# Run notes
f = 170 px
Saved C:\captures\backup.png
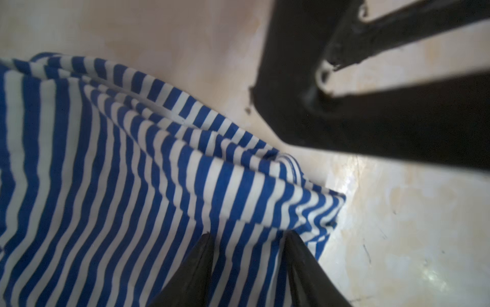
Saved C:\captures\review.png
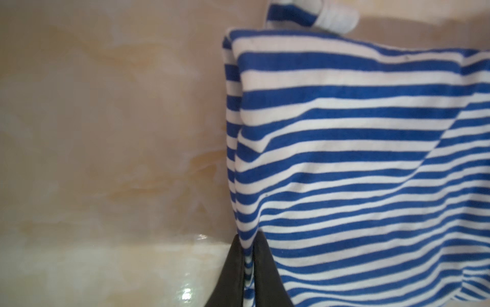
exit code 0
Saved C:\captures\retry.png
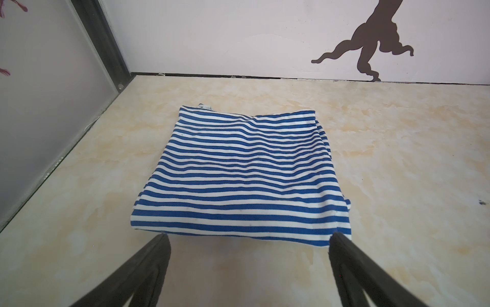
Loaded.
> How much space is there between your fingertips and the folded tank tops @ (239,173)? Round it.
Approximately 5 inches
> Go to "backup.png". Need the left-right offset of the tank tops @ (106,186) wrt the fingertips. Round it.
Left: 3 inches
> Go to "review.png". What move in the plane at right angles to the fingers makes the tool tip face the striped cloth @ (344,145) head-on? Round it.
Right: 2 inches, up: 2 inches
